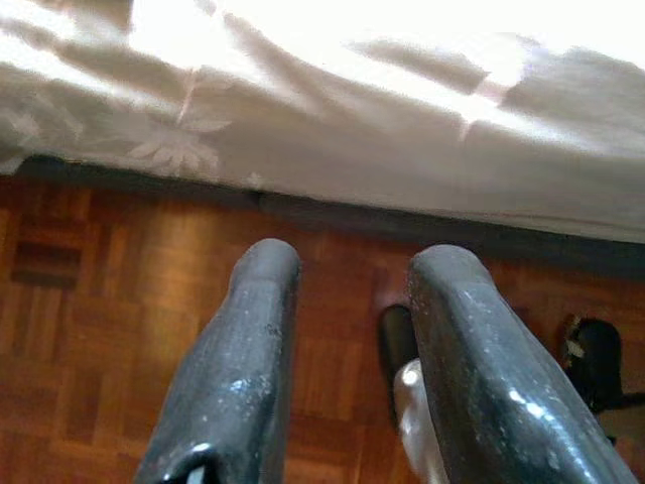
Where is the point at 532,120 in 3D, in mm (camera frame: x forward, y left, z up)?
(245, -129, 74)

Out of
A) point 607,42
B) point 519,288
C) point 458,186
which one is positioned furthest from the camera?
point 519,288

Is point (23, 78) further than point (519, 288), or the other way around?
point (519, 288)

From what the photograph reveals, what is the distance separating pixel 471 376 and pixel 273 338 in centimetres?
3.1

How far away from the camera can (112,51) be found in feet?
0.901

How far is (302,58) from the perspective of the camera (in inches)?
10.09

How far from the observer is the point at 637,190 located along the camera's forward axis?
25.7cm

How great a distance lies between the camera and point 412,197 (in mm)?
314

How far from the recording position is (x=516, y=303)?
0.664 metres

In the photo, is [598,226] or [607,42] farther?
[598,226]

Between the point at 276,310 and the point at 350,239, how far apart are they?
614 mm

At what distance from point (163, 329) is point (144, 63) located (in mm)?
541

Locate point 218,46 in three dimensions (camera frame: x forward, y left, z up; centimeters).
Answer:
(26.3, 6.8, 12.7)

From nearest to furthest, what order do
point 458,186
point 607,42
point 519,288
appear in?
1. point 607,42
2. point 458,186
3. point 519,288

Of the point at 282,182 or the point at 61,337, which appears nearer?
the point at 282,182

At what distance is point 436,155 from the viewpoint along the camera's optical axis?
26.8 cm

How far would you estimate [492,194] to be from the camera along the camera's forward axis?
11.40 inches

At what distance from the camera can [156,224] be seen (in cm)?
71.9

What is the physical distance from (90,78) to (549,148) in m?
0.312

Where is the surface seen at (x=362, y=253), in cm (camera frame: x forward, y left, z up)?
(67.8, -6.7, -2.0)

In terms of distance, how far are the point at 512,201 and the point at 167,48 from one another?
0.262 m

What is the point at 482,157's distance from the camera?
26.4 cm

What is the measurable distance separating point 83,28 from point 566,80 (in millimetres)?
314
